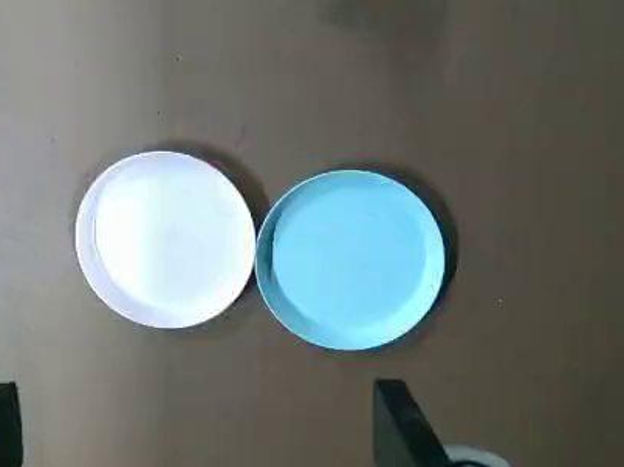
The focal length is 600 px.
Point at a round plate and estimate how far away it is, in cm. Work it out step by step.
Pixel: (164, 234)
Endpoints: (76, 239), (254, 239)
Span in the image = 254 - 76 = 178 px
Actual span ~ 18.2 cm
Depth = focal length * actual span / span in the image = 600 * 18.2 / 178 = 61.3 cm
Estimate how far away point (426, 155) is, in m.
0.578
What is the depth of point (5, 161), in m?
0.625
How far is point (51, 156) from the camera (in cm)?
61.8
